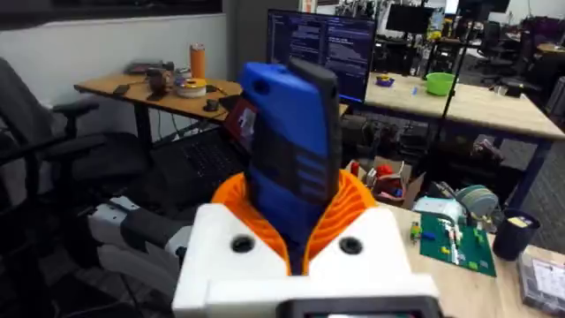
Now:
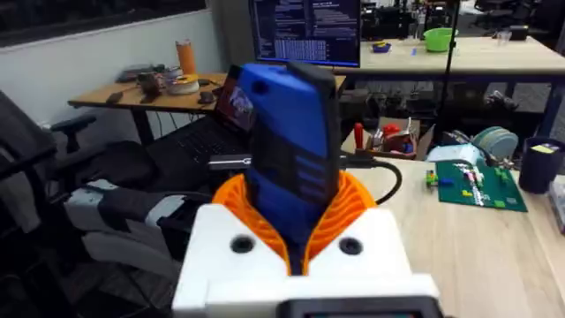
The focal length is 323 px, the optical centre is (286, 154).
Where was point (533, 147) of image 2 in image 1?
[509, 219]
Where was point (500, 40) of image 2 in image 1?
[497, 93]
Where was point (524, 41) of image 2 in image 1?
[518, 99]
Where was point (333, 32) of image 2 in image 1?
[343, 67]
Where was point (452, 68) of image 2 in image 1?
[448, 115]
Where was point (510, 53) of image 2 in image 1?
[504, 108]
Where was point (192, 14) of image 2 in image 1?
[207, 16]
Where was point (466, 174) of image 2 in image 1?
[447, 231]
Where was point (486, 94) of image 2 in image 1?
[476, 142]
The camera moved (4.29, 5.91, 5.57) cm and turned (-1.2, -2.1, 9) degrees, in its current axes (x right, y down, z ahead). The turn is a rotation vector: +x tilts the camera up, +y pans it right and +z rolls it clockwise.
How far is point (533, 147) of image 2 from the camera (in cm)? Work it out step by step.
Same point in image 1: (509, 219)
Lens distortion: small
Corrected for the turn = (509, 219) rotated by (1.2, 2.1, -9) degrees = (533, 176)
Shift in y = 176 - 147 = 29 px
Pixels from centre = 176 - 154 = 22 px
Depth = (focal length * move down - pixels from centre * move ahead) / shift = (323 * 5.91 - 22 * 5.57) / 29 = (1908.93 - 122.54) / 29 = 1786.39 / 29 = 61.6 cm
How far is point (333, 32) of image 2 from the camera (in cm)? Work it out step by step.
Same point in image 1: (343, 67)
Lens distortion: small
Corrected for the turn = (343, 67) rotated by (1.2, 2.1, -9) degrees = (341, 50)
Shift in y = 50 - 32 = 18 px
Pixels from centre = 50 - 154 = -104 px
Depth = (focal length * move down - pixels from centre * move ahead) / shift = (323 * 5.91 - (-104) * 5.57) / 18 = (1908.93 - (-579.28)) / 18 = 2488.21 / 18 = 138.2 cm
